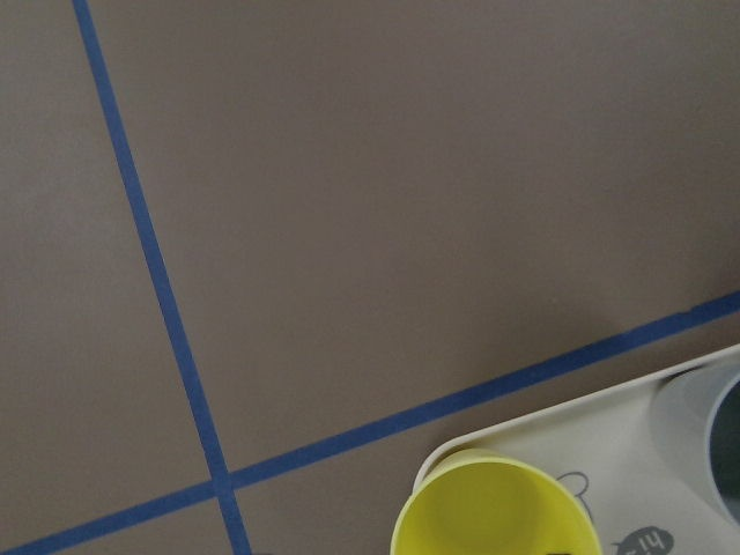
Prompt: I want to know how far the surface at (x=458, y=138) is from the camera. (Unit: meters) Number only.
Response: 0.31

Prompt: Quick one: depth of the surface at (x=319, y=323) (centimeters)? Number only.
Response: 31

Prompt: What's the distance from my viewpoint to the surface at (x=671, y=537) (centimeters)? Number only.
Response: 26

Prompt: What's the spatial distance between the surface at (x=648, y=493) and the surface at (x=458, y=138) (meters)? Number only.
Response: 0.21

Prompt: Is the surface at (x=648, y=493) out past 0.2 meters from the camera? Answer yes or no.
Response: Yes

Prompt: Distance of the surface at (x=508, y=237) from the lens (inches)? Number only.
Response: 12

